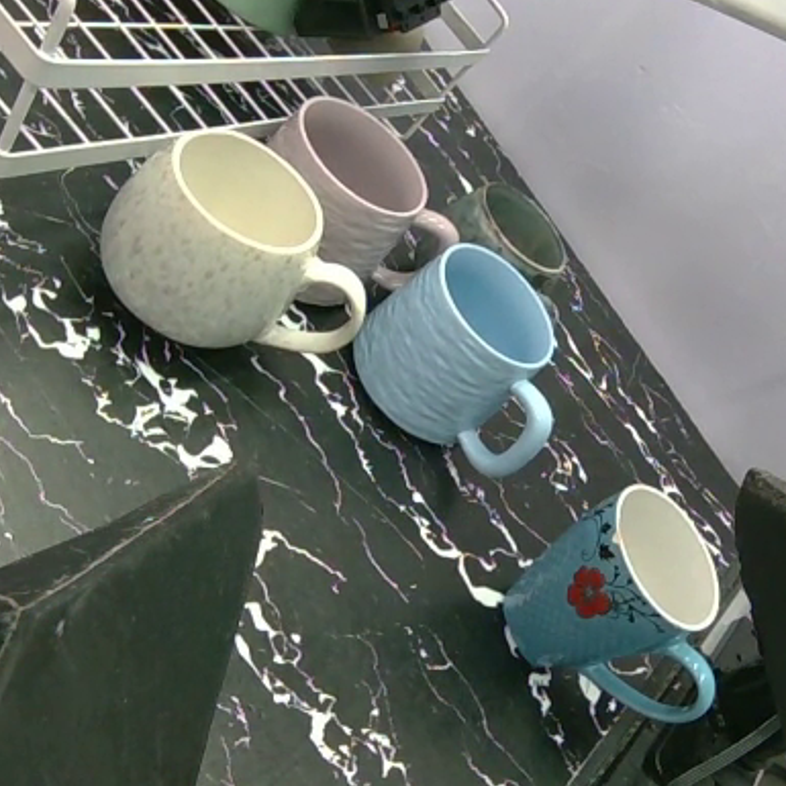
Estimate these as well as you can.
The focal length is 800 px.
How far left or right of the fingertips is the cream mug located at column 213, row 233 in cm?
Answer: 12.8 cm left
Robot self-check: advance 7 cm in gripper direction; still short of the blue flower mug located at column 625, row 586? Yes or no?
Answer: yes
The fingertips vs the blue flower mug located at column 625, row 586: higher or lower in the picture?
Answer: higher
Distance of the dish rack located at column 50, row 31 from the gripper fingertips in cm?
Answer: 27.3 cm
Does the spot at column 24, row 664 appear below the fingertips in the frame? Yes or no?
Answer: yes
